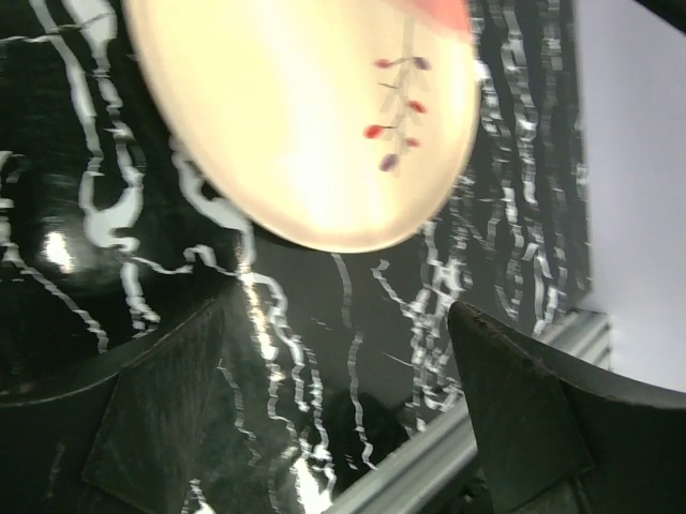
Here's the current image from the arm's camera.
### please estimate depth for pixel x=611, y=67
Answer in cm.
40.2 cm or so.

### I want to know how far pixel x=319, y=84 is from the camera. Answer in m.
Pixel x=319, y=84 sits about 0.208 m away.

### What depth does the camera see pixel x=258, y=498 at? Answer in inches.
Maybe 8.1 in.

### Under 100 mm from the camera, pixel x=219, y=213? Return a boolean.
False

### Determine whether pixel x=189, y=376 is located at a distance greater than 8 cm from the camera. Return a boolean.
True

